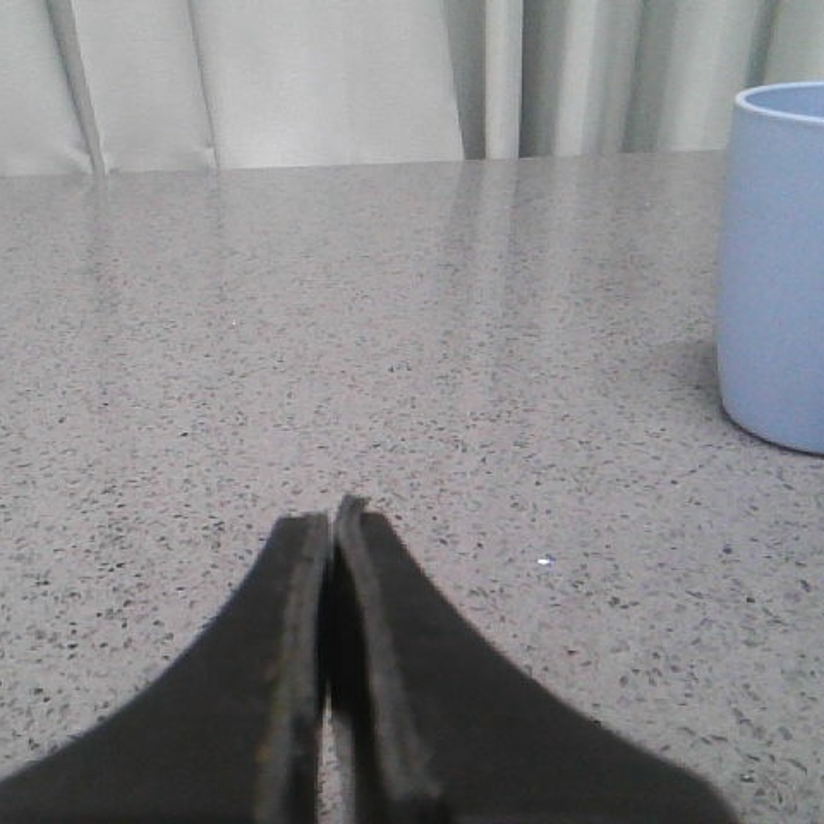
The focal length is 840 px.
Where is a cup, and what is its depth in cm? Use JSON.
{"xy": [799, 227], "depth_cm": 23.5}
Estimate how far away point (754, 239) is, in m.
0.251
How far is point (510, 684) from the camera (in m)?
0.071
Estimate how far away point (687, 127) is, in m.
0.665
